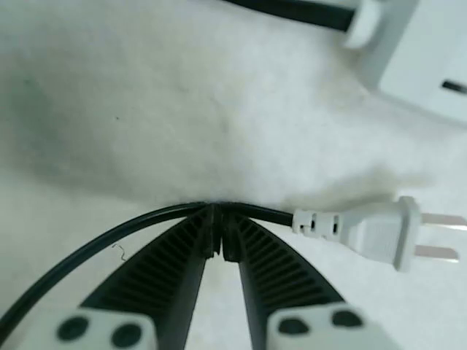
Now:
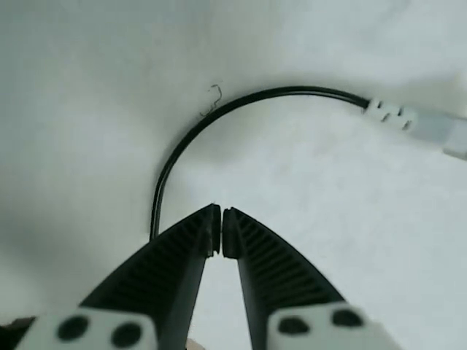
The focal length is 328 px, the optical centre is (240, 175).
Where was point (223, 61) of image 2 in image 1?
[141, 202]
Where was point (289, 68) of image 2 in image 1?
[203, 185]
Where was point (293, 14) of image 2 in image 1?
[179, 143]
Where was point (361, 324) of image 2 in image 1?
on the gripper
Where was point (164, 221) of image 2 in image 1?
hidden
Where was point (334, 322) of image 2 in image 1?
on the gripper
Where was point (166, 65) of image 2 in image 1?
[97, 223]
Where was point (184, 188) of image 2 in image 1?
hidden
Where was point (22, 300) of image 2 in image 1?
out of view
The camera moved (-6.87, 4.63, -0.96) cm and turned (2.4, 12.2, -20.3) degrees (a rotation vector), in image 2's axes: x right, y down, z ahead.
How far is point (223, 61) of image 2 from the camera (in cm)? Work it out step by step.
Match in image 1: (141, 202)
Lens distortion: small
Corrected for the turn = (141, 202) rotated by (-2.4, -12.2, 20.3) degrees = (53, 166)
Parallax in x = 53 - 223 = -170 px
Pixels from centre = 53 - 240 = -187 px
Depth = (focal length * move right - pixels from centre * move ahead) / parallax = (328 * (-6.87) - (-187) * (-0.96)) / (-170) = (-2253.36 - 179.52) / (-170) = -2432.88 / (-170) = 14.3 cm
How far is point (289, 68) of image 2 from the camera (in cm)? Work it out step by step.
Match in image 1: (203, 185)
Lens distortion: small
Corrected for the turn = (203, 185) rotated by (-2.4, -12.2, 20.3) degrees = (127, 173)
Parallax in x = 127 - 289 = -162 px
Pixels from centre = 127 - 240 = -113 px
Depth = (focal length * move right - pixels from centre * move ahead) / parallax = (328 * (-6.87) - (-113) * (-0.96)) / (-162) = (-2253.36 - 108.48) / (-162) = -2361.84 / (-162) = 14.6 cm
